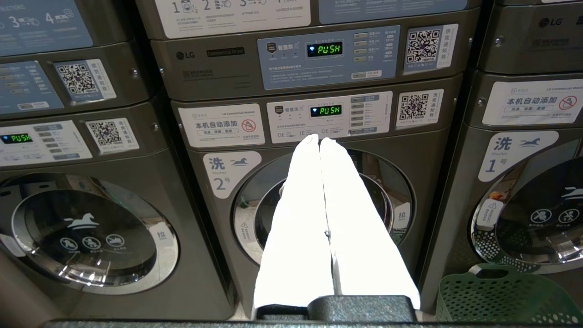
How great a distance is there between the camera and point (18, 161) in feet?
2.480

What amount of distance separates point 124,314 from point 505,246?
137.3 cm

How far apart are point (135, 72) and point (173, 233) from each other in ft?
1.635

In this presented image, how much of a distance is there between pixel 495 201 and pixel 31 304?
1.686m

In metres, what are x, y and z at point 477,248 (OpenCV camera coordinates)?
(0.591, 0.256, 0.939)

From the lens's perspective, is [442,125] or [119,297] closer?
[442,125]

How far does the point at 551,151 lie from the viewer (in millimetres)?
727

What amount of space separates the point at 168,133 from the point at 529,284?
124.4cm

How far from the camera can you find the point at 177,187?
0.851m

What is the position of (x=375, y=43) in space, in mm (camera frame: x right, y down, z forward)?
(169, -249, 599)

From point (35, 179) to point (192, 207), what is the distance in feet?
1.363

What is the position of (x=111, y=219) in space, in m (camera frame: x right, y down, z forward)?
(-0.542, 0.159, 0.899)

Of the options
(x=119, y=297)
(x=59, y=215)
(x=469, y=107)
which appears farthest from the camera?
(x=119, y=297)

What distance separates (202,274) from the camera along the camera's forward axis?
1069 millimetres

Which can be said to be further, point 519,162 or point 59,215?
point 59,215

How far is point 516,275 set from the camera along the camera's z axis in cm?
98.3

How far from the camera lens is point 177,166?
825 mm

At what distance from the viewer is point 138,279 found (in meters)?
1.044

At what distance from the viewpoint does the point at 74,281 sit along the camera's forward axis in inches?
40.84

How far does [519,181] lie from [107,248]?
1247 mm

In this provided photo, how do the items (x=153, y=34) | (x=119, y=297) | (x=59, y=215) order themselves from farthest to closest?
(x=119, y=297)
(x=59, y=215)
(x=153, y=34)

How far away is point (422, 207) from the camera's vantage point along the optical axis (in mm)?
890

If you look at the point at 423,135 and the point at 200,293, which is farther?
the point at 200,293
